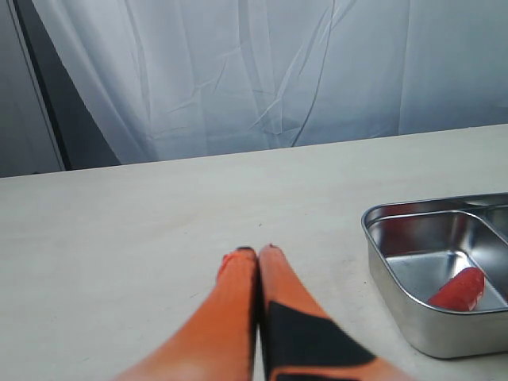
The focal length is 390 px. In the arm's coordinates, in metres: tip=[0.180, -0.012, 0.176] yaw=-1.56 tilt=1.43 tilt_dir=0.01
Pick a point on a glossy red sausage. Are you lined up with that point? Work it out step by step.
Glossy red sausage: at (459, 290)
Going straight down, the gripper lands: below the picture
Offset right in the picture ≈ 0.178 m
Offset up in the picture ≈ 0.166 m
Picture right, in the arm's axes = (cos(yaw), sin(yaw)) = (cos(-1.56), sin(-1.56)) = (0.011, -1.000)
Picture up, in the arm's axes = (-sin(yaw), cos(yaw)) = (1.000, 0.011)
Move = offset right × picture right + offset up × picture up = 0.178 × (0.011, -1.000) + 0.166 × (1.000, 0.011) = (0.168, -0.176) m
New position = tip + move = (0.180, -0.012) + (0.168, -0.176) = (0.348, -0.188) m
Distance to move = √(0.168² + (-0.176)²) = 0.243 m
Lined up (within 0.02 m)? 0.243 ≥ 0.02, so no
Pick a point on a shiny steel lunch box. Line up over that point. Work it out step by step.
Shiny steel lunch box: at (386, 266)
Going straight down, the gripper lands: below the picture
Offset right in the picture ≈ 0.112 m
Offset up in the picture ≈ 0.169 m
Picture right, in the arm's axes = (cos(yaw), sin(yaw)) = (cos(-1.56), sin(-1.56)) = (0.011, -1.000)
Picture up, in the arm's axes = (-sin(yaw), cos(yaw)) = (1.000, 0.011)
Move = offset right × picture right + offset up × picture up = 0.112 × (0.011, -1.000) + 0.169 × (1.000, 0.011) = (0.170, -0.110) m
New position = tip + move = (0.180, -0.012) + (0.170, -0.110) = (0.350, -0.122) m
Distance to move = √(0.170² + (-0.110)²) = 0.202 m
Lined up before the move (within 0.02 m)? 0.202 ≥ 0.02, so no
